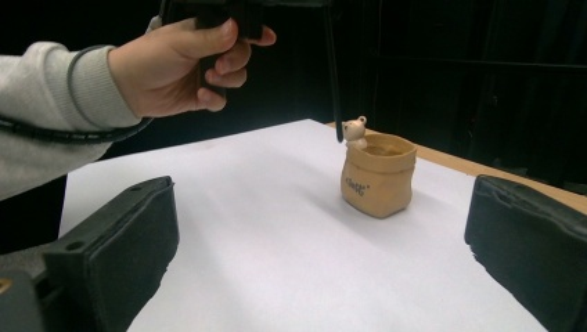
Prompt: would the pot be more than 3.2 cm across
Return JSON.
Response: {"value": true}

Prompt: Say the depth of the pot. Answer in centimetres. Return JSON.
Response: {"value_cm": 32.1}

